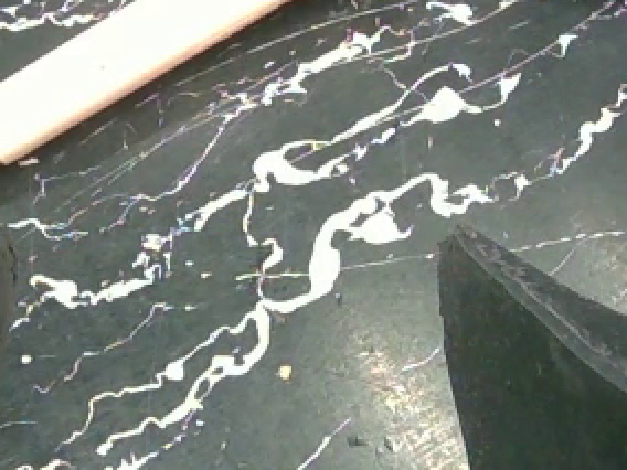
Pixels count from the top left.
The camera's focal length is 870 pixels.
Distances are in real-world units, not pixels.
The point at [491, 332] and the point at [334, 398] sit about 21.2 centimetres from each other.
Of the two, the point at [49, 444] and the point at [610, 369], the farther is the point at [49, 444].
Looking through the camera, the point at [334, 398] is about 33.1 centimetres away.
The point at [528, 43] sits 38.0 centimetres from the camera.
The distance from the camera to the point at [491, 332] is 12.4 centimetres.
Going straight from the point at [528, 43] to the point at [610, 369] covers 31.2 centimetres.
